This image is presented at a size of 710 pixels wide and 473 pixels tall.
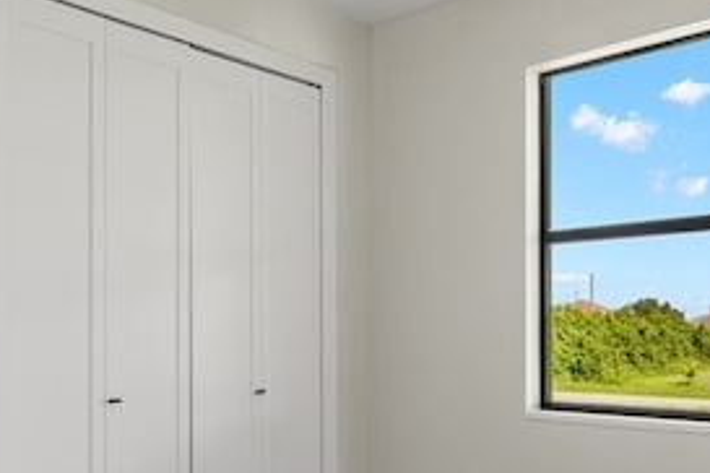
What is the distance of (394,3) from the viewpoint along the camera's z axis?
4008 mm

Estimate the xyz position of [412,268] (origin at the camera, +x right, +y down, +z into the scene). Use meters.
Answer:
(0.28, 0.16, 3.95)

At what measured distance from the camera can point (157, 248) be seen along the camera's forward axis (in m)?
3.27

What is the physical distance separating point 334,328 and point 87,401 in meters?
1.28

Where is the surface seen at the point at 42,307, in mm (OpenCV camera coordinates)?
(-1057, 255, 2919)

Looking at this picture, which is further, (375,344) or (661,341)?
(375,344)

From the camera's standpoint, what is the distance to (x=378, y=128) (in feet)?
13.8

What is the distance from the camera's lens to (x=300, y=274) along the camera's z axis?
12.5 feet

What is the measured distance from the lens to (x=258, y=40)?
3.74 meters

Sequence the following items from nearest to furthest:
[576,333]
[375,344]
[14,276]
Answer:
[14,276] → [576,333] → [375,344]

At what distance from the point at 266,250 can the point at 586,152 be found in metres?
1.43

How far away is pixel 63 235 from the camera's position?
9.84ft

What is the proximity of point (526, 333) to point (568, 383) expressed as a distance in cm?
28

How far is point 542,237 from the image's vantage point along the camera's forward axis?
3596 millimetres

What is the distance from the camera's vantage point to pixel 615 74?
3.47 m

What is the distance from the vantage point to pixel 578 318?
11.4 feet

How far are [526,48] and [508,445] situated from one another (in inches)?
66.6

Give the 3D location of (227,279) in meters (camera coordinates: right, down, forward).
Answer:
(-0.52, 0.19, 3.52)

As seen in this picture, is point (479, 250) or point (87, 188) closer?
point (87, 188)

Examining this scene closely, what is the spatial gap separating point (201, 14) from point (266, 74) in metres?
0.37

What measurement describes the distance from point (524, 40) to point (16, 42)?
1.96 m

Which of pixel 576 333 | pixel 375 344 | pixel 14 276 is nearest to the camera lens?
pixel 14 276

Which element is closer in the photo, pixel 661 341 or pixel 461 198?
pixel 661 341
